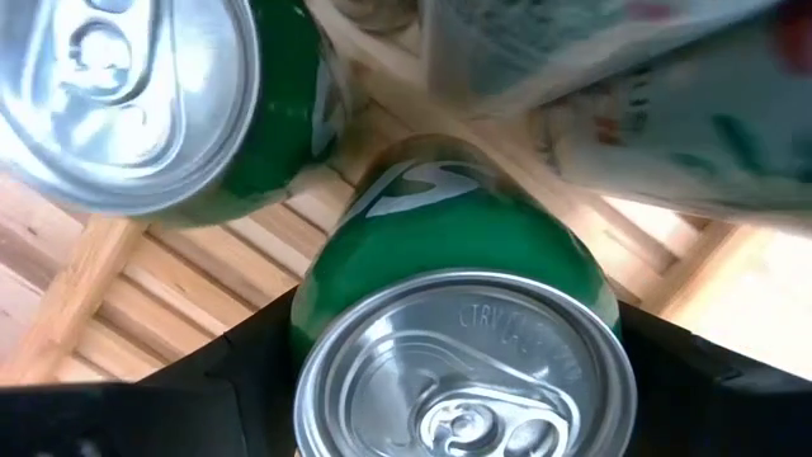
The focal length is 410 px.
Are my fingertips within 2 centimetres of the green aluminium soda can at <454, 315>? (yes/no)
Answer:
No
